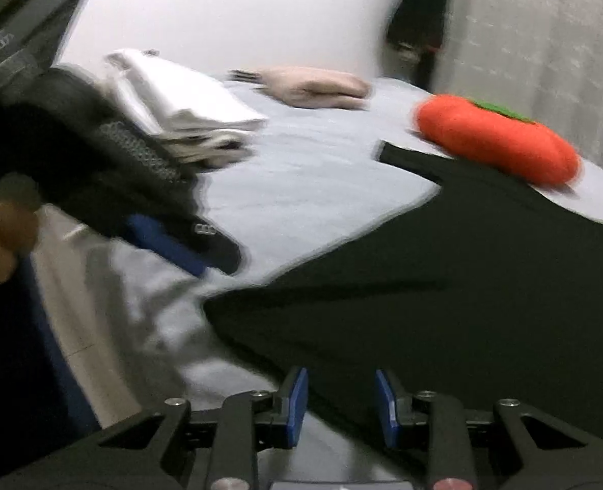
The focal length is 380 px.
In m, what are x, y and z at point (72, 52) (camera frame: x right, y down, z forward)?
(-1.031, -0.877, 1.295)

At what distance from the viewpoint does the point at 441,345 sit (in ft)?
0.679

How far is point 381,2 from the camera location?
234.1cm

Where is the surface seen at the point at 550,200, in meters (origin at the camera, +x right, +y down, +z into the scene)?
(0.397, -0.083, 0.515)

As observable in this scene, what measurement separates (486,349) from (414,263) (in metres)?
0.098

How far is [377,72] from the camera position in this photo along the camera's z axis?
8.967 ft

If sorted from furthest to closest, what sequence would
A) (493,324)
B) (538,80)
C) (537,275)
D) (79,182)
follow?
(538,80)
(537,275)
(493,324)
(79,182)

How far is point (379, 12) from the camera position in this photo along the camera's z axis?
238.4cm

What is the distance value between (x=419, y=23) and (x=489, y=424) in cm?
287.8

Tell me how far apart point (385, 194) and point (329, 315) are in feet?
0.752

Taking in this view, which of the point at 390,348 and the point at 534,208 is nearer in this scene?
the point at 390,348

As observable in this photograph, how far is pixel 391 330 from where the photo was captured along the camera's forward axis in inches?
8.45

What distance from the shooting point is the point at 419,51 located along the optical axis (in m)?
2.471

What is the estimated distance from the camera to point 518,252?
33.0 centimetres

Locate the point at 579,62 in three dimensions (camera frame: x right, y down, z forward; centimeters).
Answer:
(176.8, -128.6, 179.2)

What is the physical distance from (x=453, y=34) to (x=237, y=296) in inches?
116.18

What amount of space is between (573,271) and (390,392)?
0.327m

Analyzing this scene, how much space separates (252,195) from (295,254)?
0.377ft

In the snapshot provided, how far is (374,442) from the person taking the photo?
0.146 metres

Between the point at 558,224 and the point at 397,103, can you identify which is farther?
the point at 397,103

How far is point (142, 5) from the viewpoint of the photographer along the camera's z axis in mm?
1411

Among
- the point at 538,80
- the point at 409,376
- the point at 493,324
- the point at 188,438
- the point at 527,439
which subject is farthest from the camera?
the point at 538,80
